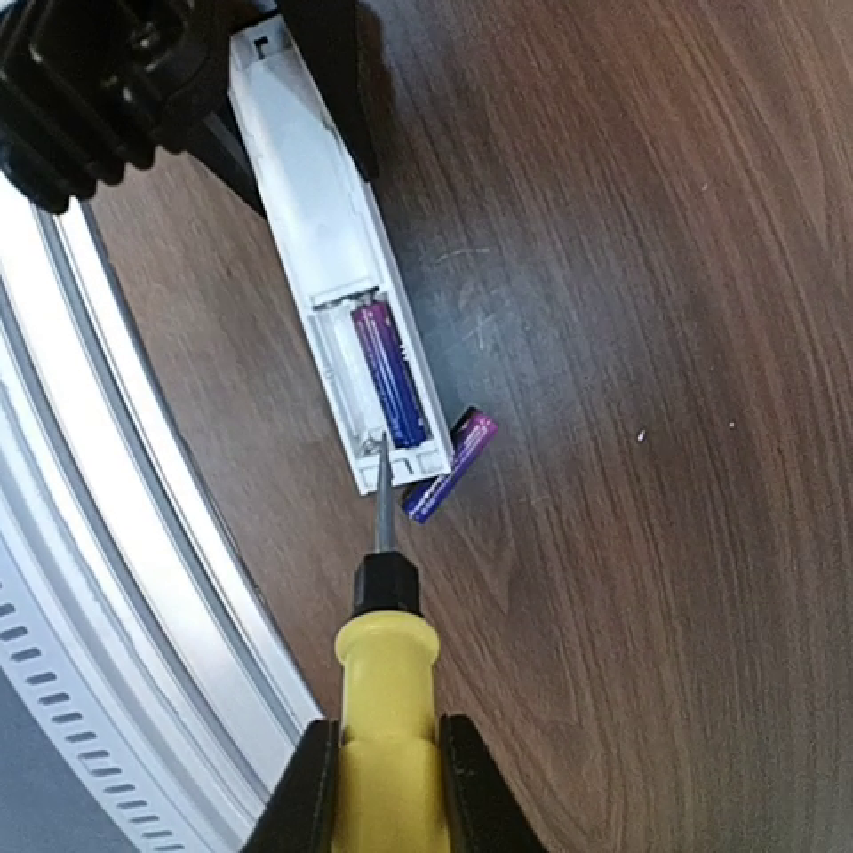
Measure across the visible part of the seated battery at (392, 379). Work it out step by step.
Actual span ≈ 4.4 cm
Edge pixels: (366, 300), (415, 447)
Span in pixels = √((415 - 366)² + (447 - 300)²) = 155 px
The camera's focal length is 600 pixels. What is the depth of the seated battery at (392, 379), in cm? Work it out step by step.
Depth = focal length · actual span / span in pixels = 600 · 4.4 / 155 = 17.0 cm
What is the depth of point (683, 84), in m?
0.187
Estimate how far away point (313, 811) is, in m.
0.062
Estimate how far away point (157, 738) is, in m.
0.222
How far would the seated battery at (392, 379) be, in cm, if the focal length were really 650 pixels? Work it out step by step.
Depth = focal length · actual span / span in pixels = 650 · 4.4 / 155 = 18.5 cm
